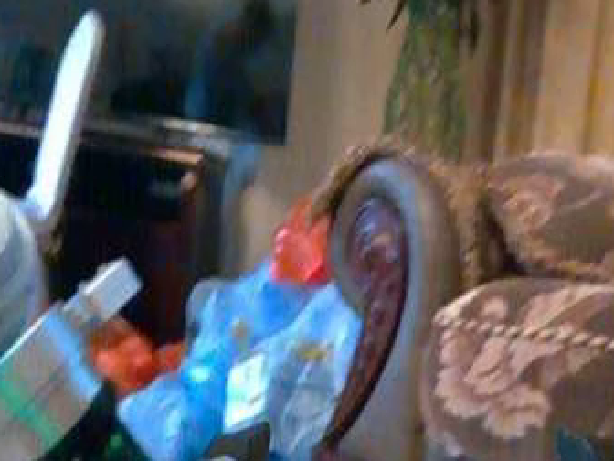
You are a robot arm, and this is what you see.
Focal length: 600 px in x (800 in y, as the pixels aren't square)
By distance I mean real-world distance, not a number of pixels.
Please compute the straight-line distance between point (174, 235) and point (31, 350).
Answer: 6.6 ft
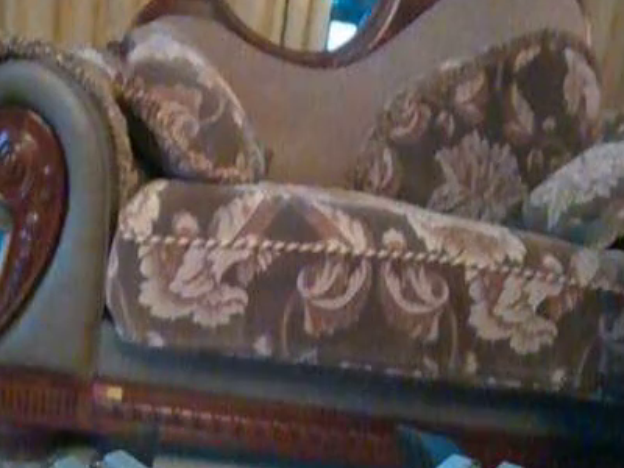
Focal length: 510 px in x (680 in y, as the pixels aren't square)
Please compute the straight-line distance between point (361, 70) and point (19, 336).
Answer: 4.4 ft
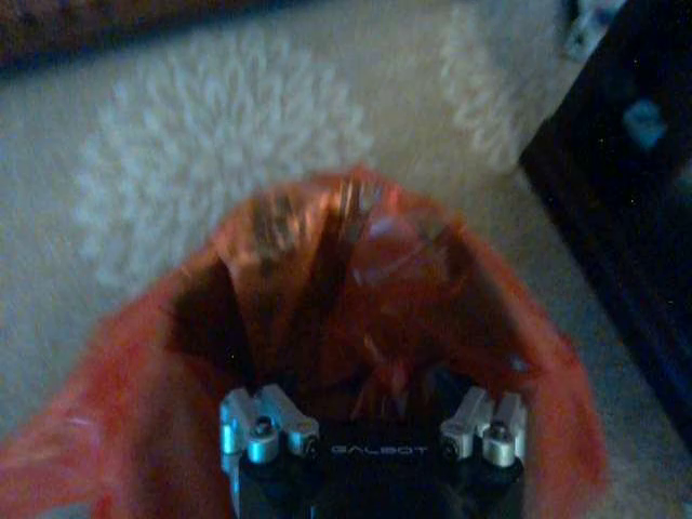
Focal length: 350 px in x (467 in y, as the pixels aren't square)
Please compute the straight-line distance between point (357, 109) and point (410, 149).
Answer: 0.3 ft
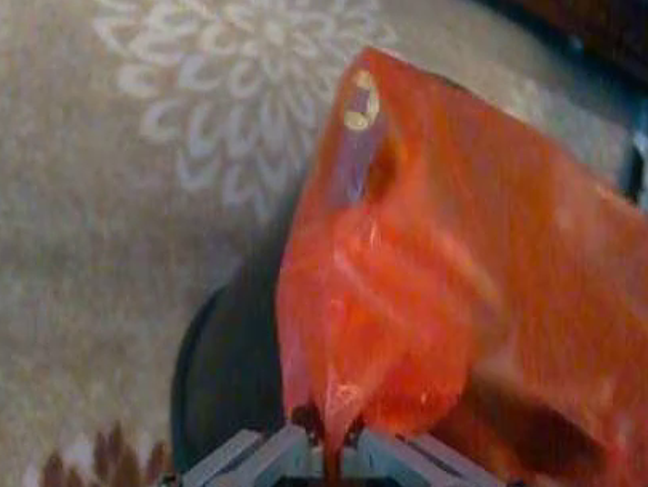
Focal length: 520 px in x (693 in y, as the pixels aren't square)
Please compute the straight-line distance between point (343, 402) and point (359, 13).
Answer: 2.2 ft
